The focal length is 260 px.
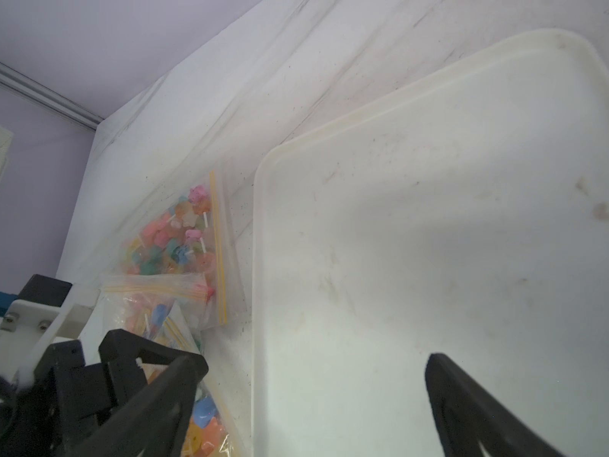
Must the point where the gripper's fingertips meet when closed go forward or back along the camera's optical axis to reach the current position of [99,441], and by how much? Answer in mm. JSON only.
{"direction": "back", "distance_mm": 35}

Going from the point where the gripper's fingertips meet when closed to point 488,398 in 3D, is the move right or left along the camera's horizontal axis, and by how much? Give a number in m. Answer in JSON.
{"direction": "right", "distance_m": 0.049}

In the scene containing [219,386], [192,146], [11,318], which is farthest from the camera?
[192,146]

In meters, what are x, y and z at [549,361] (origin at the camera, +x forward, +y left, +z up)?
(0.138, -0.133, -0.067)

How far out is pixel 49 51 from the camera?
499 mm

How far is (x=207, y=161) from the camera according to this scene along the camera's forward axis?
14.09 inches

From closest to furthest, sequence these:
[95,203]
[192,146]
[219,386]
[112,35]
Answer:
[219,386] < [192,146] < [112,35] < [95,203]

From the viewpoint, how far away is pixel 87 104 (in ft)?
2.035

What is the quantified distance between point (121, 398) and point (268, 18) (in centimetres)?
44.5

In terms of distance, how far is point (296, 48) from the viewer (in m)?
0.321

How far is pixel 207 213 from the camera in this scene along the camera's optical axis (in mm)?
319

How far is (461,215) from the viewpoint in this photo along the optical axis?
0.583 ft

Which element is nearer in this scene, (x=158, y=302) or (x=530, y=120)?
(x=530, y=120)

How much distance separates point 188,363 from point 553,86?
258mm

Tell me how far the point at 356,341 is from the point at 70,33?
68.8cm

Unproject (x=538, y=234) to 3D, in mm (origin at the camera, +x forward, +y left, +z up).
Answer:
(154, -142, -3)

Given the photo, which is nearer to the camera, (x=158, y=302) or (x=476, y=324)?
(x=476, y=324)

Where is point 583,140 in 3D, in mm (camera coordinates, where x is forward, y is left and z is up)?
(152, -170, 50)

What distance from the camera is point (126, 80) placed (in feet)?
1.840

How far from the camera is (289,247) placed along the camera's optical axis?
9.76 inches

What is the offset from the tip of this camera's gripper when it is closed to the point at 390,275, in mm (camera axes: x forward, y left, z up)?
(96, -63, 16)

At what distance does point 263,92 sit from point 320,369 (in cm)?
30.8

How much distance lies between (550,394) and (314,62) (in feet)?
1.088

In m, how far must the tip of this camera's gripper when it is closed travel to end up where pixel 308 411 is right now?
0.133

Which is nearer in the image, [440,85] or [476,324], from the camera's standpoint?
[476,324]

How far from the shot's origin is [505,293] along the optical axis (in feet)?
0.509

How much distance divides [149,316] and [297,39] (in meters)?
0.374
